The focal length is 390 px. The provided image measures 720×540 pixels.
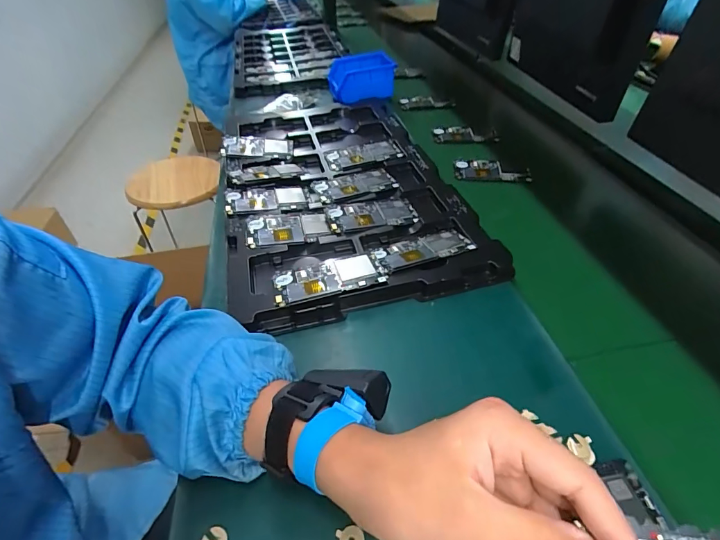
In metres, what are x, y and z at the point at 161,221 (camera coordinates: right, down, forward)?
(-0.854, -0.210, 1.673)

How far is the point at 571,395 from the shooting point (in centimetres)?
34.3

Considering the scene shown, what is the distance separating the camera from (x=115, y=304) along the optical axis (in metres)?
0.305

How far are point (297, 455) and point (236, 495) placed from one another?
100 millimetres

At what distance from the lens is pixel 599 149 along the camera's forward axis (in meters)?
0.681

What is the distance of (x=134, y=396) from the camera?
0.313 m

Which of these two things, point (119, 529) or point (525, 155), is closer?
point (119, 529)

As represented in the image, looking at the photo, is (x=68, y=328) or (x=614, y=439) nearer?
(x=68, y=328)

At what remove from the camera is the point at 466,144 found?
29.26 inches

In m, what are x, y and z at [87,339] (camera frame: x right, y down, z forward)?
(-0.202, 0.051, 0.288)

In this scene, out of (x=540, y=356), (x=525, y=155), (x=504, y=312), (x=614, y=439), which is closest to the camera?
(x=614, y=439)

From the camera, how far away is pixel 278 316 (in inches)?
16.45

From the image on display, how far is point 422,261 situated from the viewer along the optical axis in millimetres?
456

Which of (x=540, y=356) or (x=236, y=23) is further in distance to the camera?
(x=236, y=23)

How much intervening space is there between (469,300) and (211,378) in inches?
11.26

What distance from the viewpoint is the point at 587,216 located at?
711 millimetres

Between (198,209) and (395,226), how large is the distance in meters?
0.829

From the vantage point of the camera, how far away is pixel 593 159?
2.280 ft

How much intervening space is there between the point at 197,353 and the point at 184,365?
0.041ft

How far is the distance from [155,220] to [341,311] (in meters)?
1.519

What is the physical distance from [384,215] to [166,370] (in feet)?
1.101

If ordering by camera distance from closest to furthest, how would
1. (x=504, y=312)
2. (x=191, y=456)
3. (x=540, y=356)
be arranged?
1. (x=191, y=456)
2. (x=540, y=356)
3. (x=504, y=312)

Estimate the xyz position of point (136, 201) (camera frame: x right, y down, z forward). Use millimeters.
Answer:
(-632, -193, 1101)
